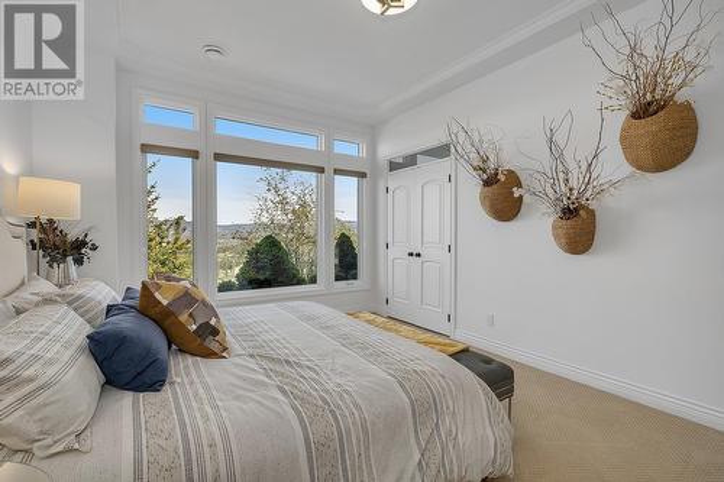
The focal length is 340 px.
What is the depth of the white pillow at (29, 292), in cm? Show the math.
Endpoints: (13, 310), (50, 282)
Real size ≈ 22.9 cm
Size in the image = √((50 - 13)² + (310 - 282)²) = 46 px
Depth = focal length · real size / size in the image = 340 · 22.9 / 46 = 169.3 cm
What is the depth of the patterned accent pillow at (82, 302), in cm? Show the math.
Endpoints: (45, 294), (101, 322)
Real size ≈ 30.6 cm
Size in the image = √((101 - 45)² + (322 - 294)²) = 63 px
Depth = focal length · real size / size in the image = 340 · 30.6 / 63 = 165.1 cm
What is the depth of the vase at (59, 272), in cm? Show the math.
Endpoints: (45, 273), (77, 273)
Real size ≈ 24.7 cm
Size in the image = 77 - 45 = 32 px
Depth = focal length · real size / size in the image = 340 · 24.7 / 32 = 262.4 cm
